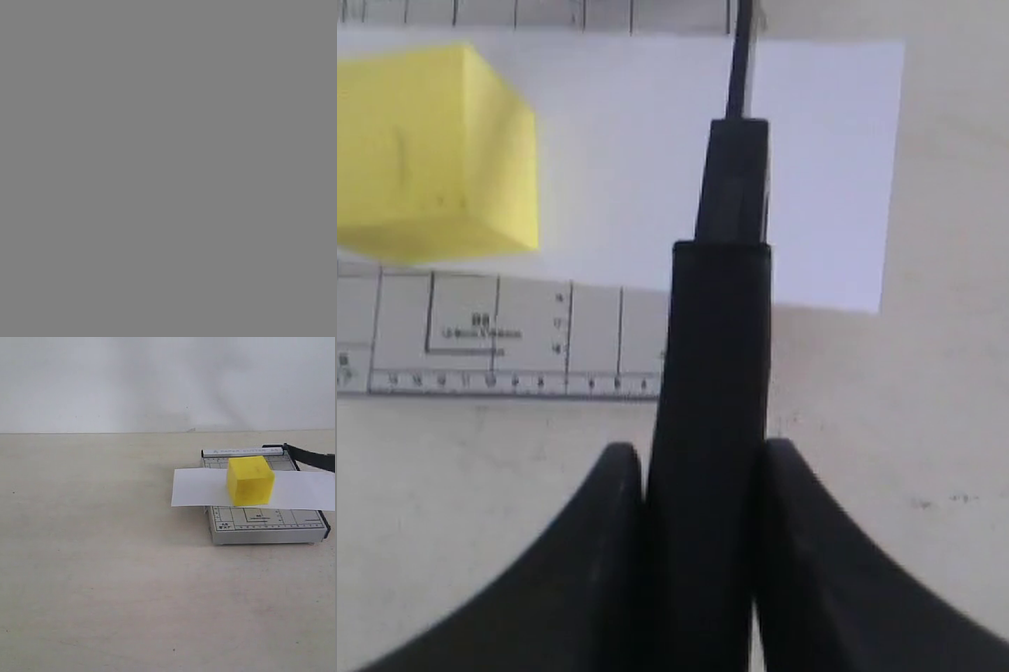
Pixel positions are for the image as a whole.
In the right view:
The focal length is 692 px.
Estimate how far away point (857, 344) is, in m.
0.274
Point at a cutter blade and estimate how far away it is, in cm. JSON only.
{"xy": [713, 340], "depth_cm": 10.3}
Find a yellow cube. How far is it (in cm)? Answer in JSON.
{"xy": [414, 156], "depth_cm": 21.1}
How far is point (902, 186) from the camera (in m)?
0.280
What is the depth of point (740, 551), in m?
0.083
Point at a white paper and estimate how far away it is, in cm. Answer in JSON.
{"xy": [631, 141], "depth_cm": 26.4}
